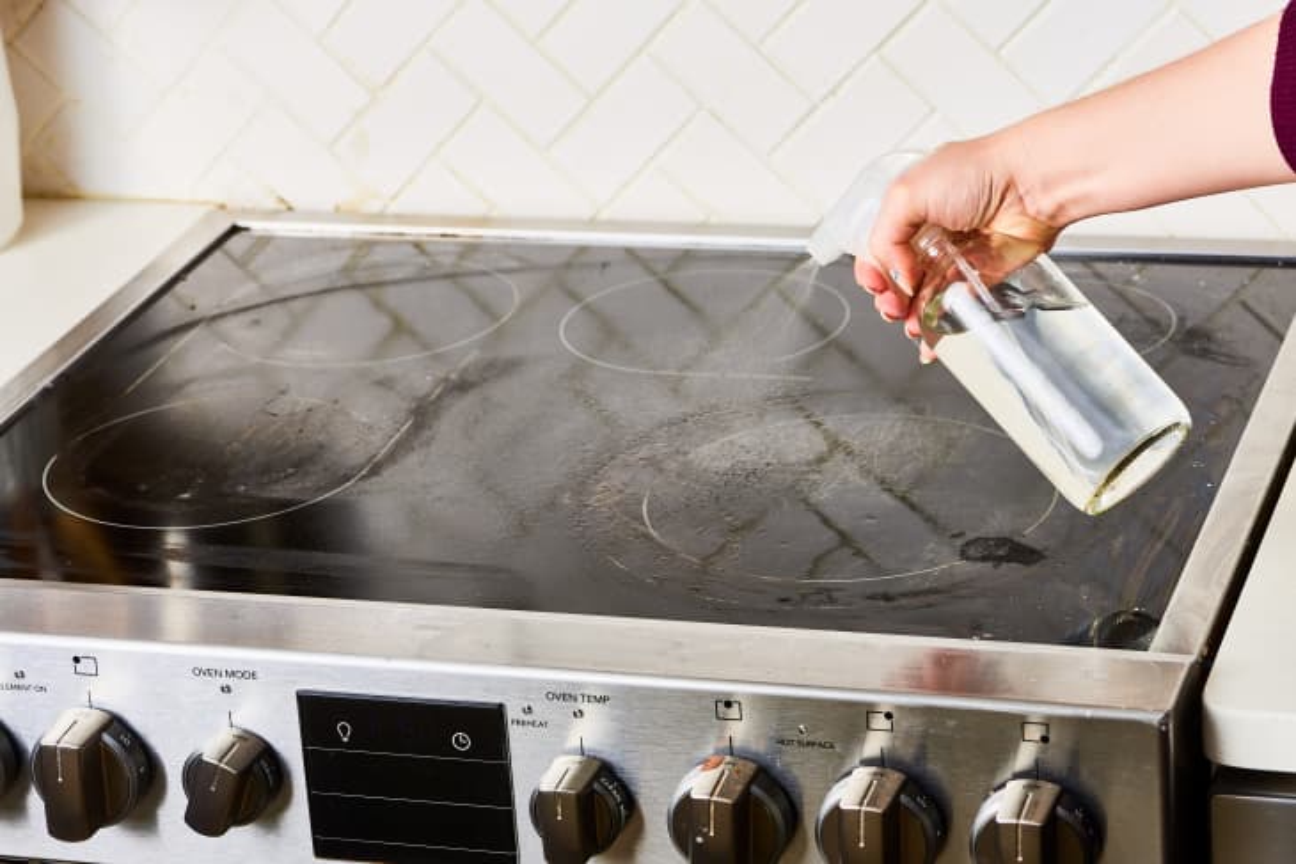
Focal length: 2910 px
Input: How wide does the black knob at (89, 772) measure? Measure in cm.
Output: roughly 6.0 cm
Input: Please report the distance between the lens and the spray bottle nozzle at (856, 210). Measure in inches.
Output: roughly 61.6 in
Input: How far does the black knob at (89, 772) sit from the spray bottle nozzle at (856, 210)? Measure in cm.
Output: roughly 49.9 cm
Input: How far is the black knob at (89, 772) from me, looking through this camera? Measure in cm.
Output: roughly 145.4 cm
